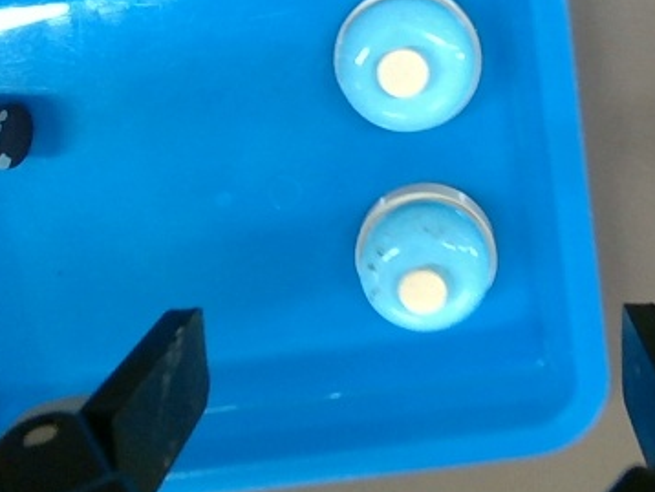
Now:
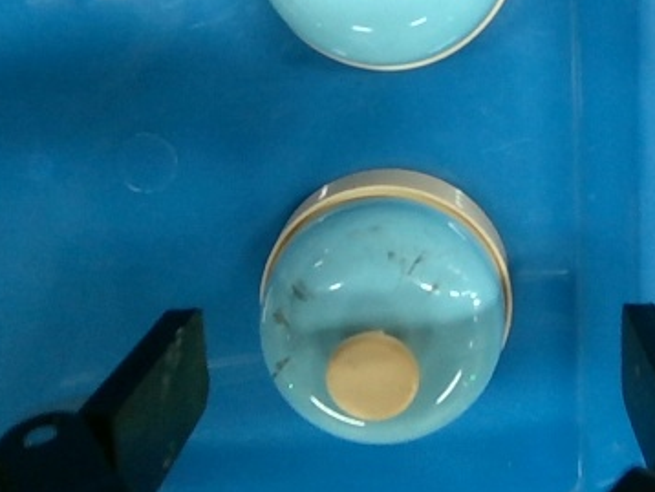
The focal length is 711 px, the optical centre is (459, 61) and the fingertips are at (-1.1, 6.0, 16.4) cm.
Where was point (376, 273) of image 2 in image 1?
[420, 240]
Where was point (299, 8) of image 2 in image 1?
[368, 109]
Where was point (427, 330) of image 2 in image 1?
[449, 267]
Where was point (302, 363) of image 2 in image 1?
[385, 288]
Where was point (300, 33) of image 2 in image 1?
[369, 119]
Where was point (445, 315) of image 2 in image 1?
[457, 259]
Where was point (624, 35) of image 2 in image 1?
[537, 110]
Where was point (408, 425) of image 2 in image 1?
[444, 317]
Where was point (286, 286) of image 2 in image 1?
[372, 250]
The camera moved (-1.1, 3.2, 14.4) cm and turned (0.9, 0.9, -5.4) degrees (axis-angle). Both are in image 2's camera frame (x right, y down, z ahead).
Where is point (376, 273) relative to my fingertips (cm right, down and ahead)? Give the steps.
In image 1: (420, 240)
Lens distortion: small
With the camera's turn undone = (420, 240) rotated by (-0.9, -0.9, 5.4) degrees = (391, 247)
Shift in y = 247 - 273 = -26 px
Pixels from centre = 247 - 61 = 186 px
Depth = (focal length · move down - pixels from centre · move ahead) / shift = (711 · 3.2 - 186 · 14.4) / (-26) = (2275.2 - 2678.4) / (-26) = -403.2 / (-26) = 15.5 cm
Right of the camera = (x - centre x) · depth / focal length = (376 - 459) · 15.5 / 711 = -1.8 cm
Down from the camera = (y - centre y) · depth / focal length = (273 - 61) · 15.5 / 711 = 4.6 cm
From the fingertips = (right, down, depth) - fingertips = (-1.8, 4.6, 15.5) - (-1.1, 6.0, 16.4) = (-0.7, -1.4, -0.9) cm
If I closed now, would that point be between the fingertips? maybe
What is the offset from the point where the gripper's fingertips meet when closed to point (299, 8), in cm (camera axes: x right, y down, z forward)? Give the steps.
In image 1: (368, 109)
Lens distortion: small
With the camera's turn undone = (368, 109) rotated by (-0.9, -0.9, 5.4) degrees = (352, 111)
Shift in y = 111 - 8 = 103 px
Pixels from centre = 111 - 61 = 50 px
Depth = (focal length · move down - pixels from centre · move ahead) / shift = (711 · 3.2 - 50 · 14.4) / 103 = (2275.2 - 720) / 103 = 1555.2 / 103 = 15.1 cm
Right of the camera = (x - centre x) · depth / focal length = (299 - 459) · 15.1 / 711 = -3.4 cm
Down from the camera = (y - centre y) · depth / focal length = (8 - 61) · 15.1 / 711 = -1.1 cm
From the fingertips = (right, down, depth) - fingertips = (-3.4, -1.1, 15.1) - (-1.1, 6.0, 16.4) = (-2.3, -7.1, -1.3) cm
If I closed now, would that point be between the fingertips? no
